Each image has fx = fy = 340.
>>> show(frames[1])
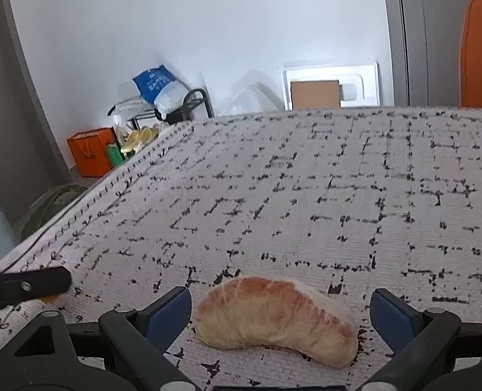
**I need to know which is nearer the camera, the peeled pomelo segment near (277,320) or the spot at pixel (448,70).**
the peeled pomelo segment near (277,320)

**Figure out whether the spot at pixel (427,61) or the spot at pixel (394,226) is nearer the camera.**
the spot at pixel (394,226)

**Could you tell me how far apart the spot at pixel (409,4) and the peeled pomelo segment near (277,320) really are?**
152 centimetres

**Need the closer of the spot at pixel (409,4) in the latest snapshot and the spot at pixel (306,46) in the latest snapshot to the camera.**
the spot at pixel (409,4) in the latest snapshot

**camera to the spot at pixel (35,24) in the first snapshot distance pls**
204 centimetres

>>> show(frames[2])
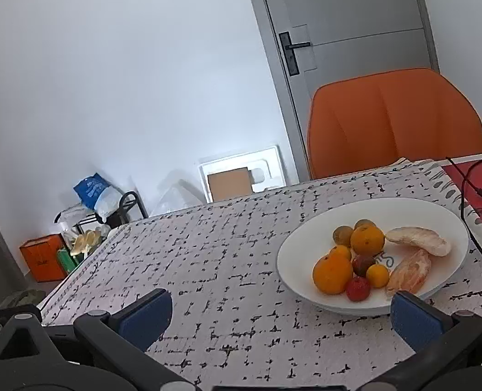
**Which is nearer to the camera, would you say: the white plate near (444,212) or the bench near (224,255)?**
the white plate

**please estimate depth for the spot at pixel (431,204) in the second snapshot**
36 centimetres

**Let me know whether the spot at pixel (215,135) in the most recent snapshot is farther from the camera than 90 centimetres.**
yep

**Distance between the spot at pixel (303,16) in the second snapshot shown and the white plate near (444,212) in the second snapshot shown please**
154 centimetres

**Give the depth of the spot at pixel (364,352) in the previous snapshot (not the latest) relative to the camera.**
14 centimetres

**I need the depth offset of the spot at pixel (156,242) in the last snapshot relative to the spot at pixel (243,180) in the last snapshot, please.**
-130 centimetres

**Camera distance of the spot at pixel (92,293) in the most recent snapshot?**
48 centimetres

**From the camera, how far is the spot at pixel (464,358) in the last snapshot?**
6 centimetres

